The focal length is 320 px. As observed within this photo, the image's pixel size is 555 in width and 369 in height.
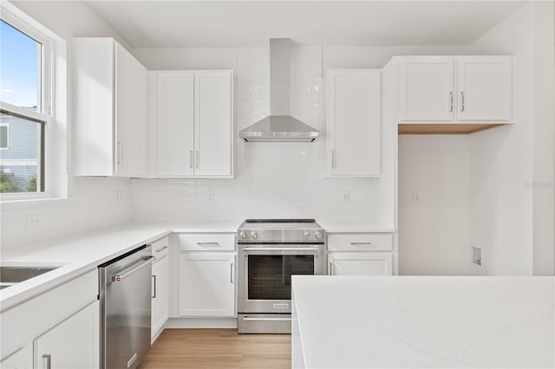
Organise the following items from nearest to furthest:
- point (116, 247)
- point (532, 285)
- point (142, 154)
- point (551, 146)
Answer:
point (532, 285), point (116, 247), point (551, 146), point (142, 154)

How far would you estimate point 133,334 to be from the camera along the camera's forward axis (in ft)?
6.86

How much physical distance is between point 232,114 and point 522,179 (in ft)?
8.36

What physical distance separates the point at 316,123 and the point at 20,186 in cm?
258

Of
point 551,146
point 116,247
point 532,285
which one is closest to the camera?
point 532,285

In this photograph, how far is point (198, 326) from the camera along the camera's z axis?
2.98 meters

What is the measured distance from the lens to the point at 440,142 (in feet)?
11.1

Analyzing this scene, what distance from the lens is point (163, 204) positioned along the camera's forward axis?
347 centimetres

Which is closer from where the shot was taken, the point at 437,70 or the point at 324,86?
the point at 437,70

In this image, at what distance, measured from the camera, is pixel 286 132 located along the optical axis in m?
2.97

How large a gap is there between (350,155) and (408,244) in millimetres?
1182

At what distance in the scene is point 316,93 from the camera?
136 inches

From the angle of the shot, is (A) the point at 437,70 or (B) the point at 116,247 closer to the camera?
(B) the point at 116,247

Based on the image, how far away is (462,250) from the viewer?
133 inches

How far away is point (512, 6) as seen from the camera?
103 inches

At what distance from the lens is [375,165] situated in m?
3.12

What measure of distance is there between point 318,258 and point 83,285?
5.93ft

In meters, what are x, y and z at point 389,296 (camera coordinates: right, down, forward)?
(0.34, 0.34, 0.98)

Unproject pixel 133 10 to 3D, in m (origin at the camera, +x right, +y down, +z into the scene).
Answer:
(-1.18, -1.43, 2.66)

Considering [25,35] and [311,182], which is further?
[311,182]

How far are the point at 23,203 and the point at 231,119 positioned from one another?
179 centimetres

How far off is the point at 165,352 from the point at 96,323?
103 cm

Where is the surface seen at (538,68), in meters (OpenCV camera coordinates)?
(2.04, -0.90, 2.52)
